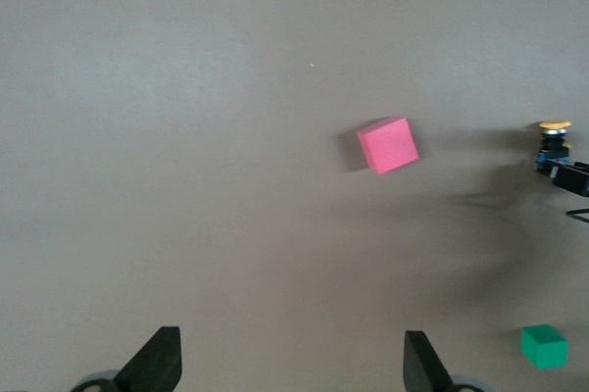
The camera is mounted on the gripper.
fingertip plane to the pink-red cube at column 386, row 140: 35.9 cm.
L/R of the pink-red cube at column 386, row 140 w.r.t. gripper: Right.
